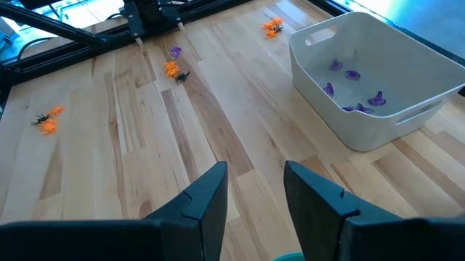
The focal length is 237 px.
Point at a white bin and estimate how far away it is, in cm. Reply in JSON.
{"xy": [407, 72], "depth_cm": 33.1}
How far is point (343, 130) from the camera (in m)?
0.30
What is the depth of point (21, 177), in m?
0.37
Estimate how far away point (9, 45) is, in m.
2.47
